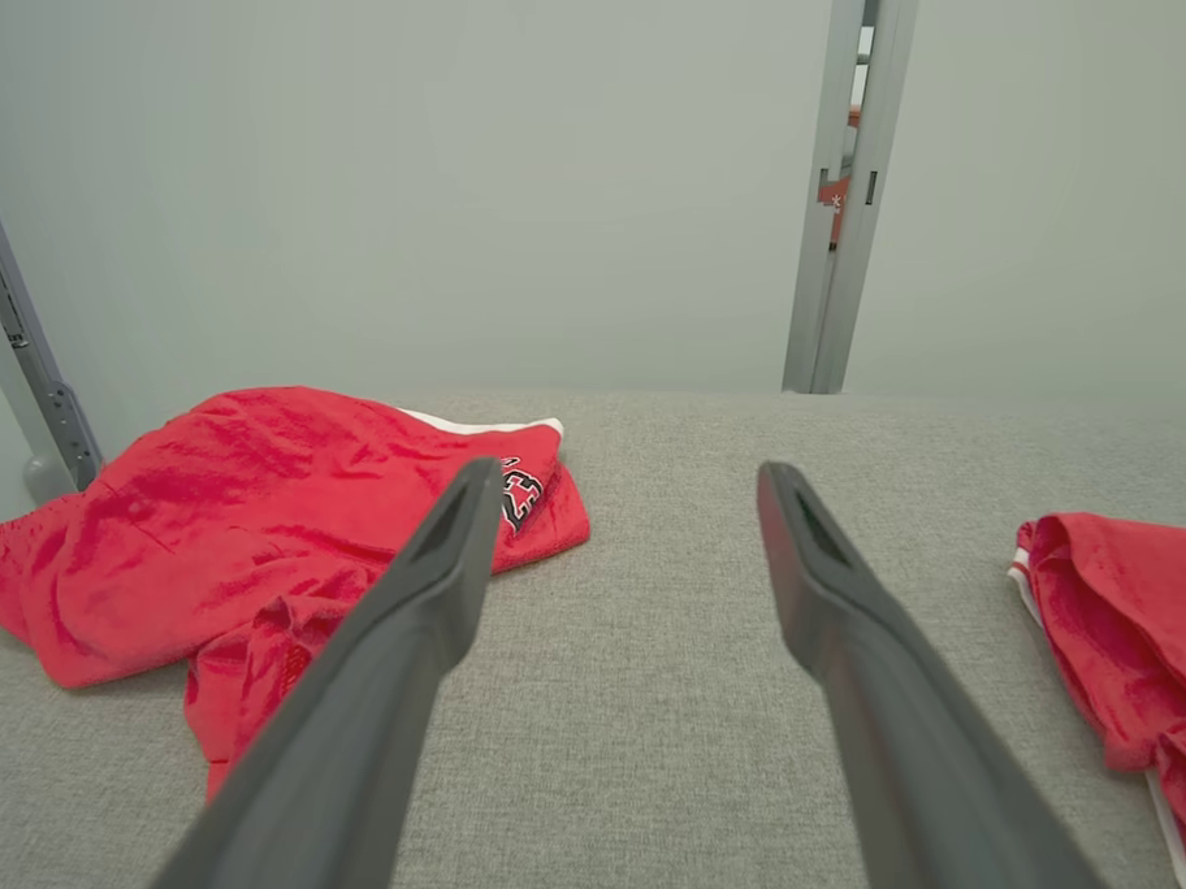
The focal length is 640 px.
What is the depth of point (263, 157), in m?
0.703
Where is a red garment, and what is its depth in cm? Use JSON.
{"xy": [207, 560], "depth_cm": 26.1}
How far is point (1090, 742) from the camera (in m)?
0.222
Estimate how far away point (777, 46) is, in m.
0.628
